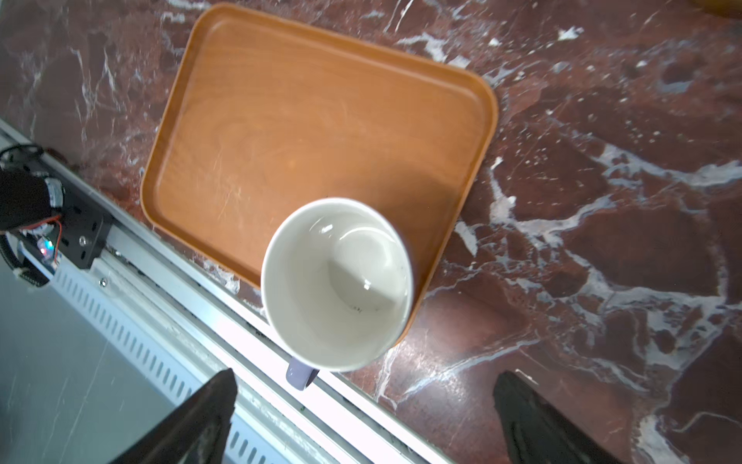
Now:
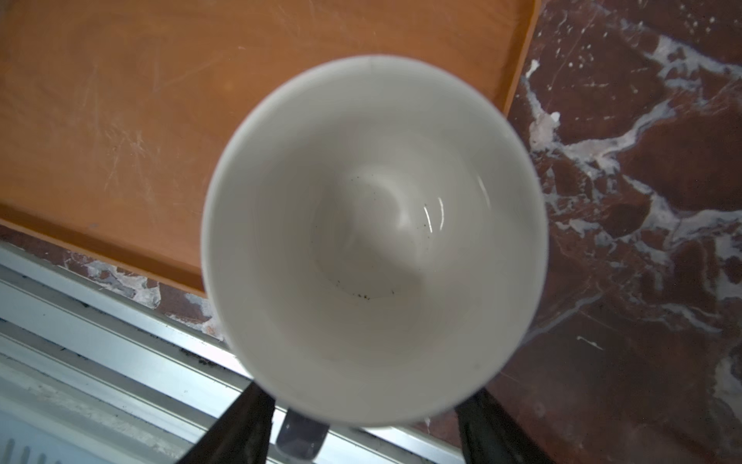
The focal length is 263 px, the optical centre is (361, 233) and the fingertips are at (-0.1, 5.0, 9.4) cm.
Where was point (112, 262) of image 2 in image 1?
[217, 262]
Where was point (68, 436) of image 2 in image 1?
[181, 361]
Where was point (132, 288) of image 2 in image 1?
[225, 279]
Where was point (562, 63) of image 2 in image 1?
[520, 161]
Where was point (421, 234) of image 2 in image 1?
[398, 273]
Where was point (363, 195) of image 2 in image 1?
[363, 242]
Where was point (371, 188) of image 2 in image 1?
[368, 239]
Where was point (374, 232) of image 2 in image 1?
[368, 268]
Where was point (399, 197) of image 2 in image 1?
[386, 247]
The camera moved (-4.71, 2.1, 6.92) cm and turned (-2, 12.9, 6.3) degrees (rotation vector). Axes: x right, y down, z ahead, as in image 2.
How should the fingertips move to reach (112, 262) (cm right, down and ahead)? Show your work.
In image 1: (217, 262)
Lens distortion: small, but non-square pixels can throw off triangulation
Estimated depth ≈ 14.5 cm
Right of the camera = (x - centre x) * depth / focal length = (112 - 361) * 14.5 / 263 = -13.7 cm
Down from the camera = (y - centre y) * depth / focal length = (262 - 233) * 14.5 / 263 = 1.6 cm
From the fingertips = (right, down, depth) - fingertips = (-13.7, 1.6, 14.5) - (-0.1, 5.0, 9.4) = (-13.6, -3.4, 5.1) cm
Between the fingers? no
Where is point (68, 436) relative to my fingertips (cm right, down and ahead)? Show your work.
In image 1: (181, 361)
Lens distortion: small
Corrected for the turn = (181, 361) rotated by (2, -12.9, -6.3) degrees = (101, 400)
Shift in y = 400 - 436 = -36 px
Pixels from centre = 400 - 233 = 167 px
Depth = (focal length * move down - pixels from centre * move ahead) / shift = (263 * 2.1 - 167 * 6.92) / (-36) = (552.3 - 1155.64) / (-36) = -603.34 / (-36) = 16.8 cm
Right of the camera ≈ -18.9 cm
Down from the camera ≈ 12.2 cm
From the fingertips = (right, down, depth) - fingertips = (-18.9, 12.2, 16.8) - (-0.1, 5.0, 9.4) = (-18.8, 7.2, 7.4) cm
Between the fingers? no
